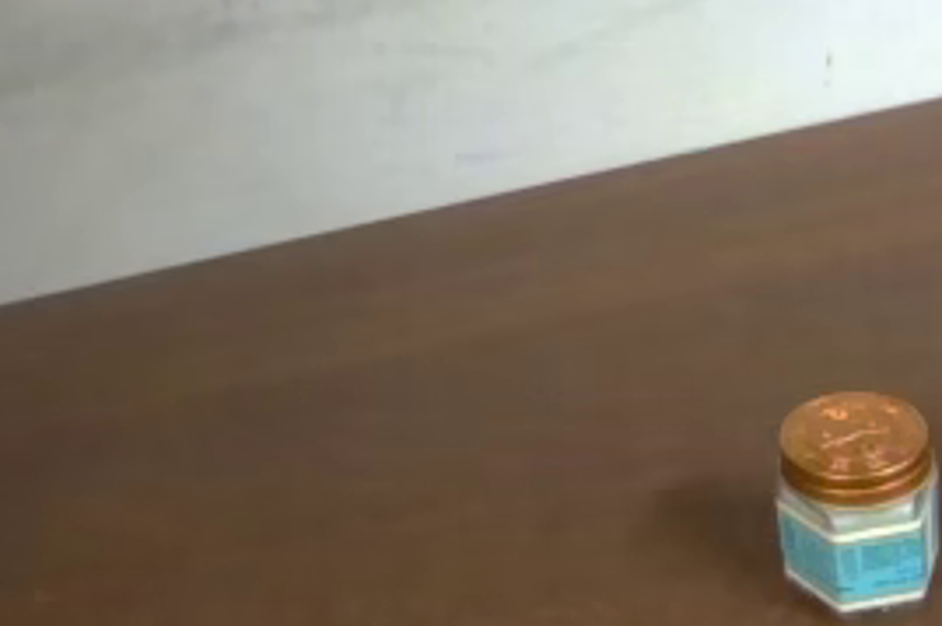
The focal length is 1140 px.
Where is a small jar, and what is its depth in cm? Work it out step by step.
Pixel: (859, 522)
Edges: (857, 393), (857, 610)
Size in the image = 610 − 393 = 217 px
Real size ≈ 6.0 cm
Distance from the camera = focal length × real size / size in the image = 1140 × 6.0 / 217 = 31.5 cm
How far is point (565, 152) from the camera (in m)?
0.621
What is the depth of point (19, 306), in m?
0.655
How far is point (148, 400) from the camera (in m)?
0.520
